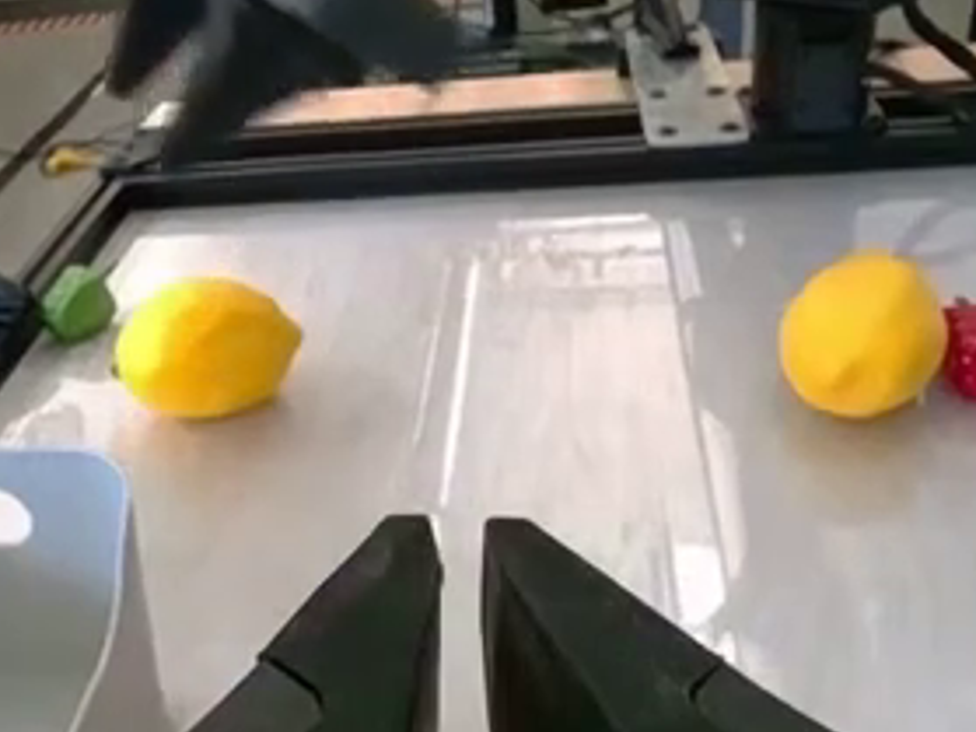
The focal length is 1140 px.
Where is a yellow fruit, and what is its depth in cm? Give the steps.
Position in the image: (204, 344)
Edges: (134, 314), (278, 386)
Apparent span = sqrt((278 - 134)^2 + (386 - 314)^2) = 161 px
Physical span: about 6.0 cm
Depth = focal length * physical span / apparent span = 1140 * 6.0 / 161 = 42.5 cm
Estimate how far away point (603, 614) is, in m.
0.082
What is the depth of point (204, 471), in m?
0.413
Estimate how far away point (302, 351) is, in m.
0.475
